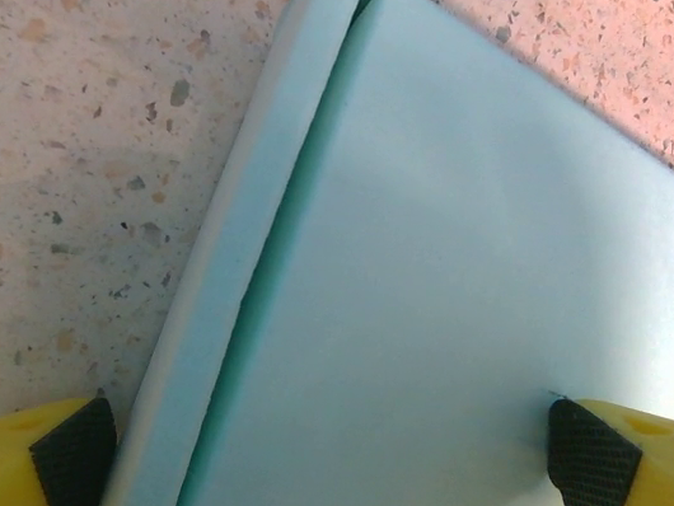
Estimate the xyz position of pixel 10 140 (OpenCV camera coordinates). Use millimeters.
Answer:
(-58, -20, 86)

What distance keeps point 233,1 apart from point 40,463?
9.0 cm

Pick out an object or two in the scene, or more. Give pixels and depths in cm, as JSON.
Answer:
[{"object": "raised side wall", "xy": [235, 258], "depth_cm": 7.7}, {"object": "flat panel", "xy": [490, 258], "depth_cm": 10.0}]

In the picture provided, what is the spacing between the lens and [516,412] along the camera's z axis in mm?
103

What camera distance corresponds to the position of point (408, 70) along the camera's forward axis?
0.094m

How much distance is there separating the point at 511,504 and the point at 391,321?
0.048m

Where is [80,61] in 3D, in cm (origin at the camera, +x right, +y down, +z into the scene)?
(-4.7, -3.5, 8.9)

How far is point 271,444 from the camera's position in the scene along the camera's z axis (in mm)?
85

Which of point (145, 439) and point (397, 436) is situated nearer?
point (145, 439)

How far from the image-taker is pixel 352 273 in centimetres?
8.9

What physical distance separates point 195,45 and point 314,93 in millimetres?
32

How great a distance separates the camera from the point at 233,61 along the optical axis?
0.101 metres

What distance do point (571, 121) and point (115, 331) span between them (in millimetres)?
106

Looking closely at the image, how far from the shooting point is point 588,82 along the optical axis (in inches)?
5.63

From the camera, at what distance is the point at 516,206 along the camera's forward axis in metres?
0.102

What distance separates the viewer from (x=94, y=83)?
90 mm

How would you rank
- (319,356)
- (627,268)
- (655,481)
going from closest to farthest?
(655,481) → (319,356) → (627,268)

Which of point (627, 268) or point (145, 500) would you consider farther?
point (627, 268)
